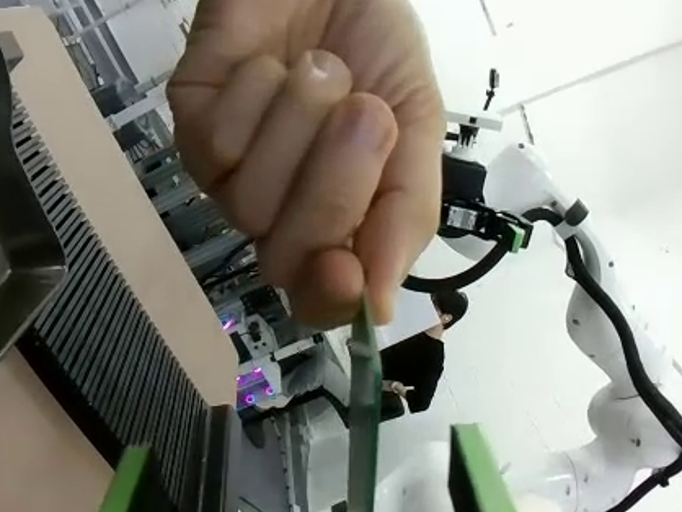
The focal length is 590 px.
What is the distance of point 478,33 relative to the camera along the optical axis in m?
4.044

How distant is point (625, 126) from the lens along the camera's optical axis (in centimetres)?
445.9

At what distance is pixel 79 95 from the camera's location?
66.1cm

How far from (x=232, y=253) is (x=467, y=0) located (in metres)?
2.761

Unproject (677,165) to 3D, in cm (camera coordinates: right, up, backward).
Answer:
(300.2, 82.8, -464.3)

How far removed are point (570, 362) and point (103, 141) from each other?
3825mm

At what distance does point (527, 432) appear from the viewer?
11.780 feet

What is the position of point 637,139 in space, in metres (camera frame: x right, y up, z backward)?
(2.504, 0.997, -4.510)

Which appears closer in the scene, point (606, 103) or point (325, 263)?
point (325, 263)

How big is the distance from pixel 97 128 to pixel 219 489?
46.0 centimetres

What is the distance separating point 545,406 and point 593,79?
2522 mm

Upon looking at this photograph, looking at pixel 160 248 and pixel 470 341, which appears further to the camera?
pixel 470 341

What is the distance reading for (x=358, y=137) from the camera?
0.534 ft

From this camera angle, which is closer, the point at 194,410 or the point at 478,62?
the point at 194,410

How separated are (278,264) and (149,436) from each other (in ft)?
1.191

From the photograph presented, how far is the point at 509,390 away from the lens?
393.1cm

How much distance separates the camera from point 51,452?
1.201 ft

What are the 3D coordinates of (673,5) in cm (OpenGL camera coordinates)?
(270.2, 202.8, -396.0)

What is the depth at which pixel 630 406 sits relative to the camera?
767 mm

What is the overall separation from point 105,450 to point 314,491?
3.413m

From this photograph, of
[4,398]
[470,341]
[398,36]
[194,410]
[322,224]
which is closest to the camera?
[322,224]

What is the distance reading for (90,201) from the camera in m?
0.583

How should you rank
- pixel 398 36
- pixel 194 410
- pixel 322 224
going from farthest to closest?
pixel 194 410
pixel 398 36
pixel 322 224
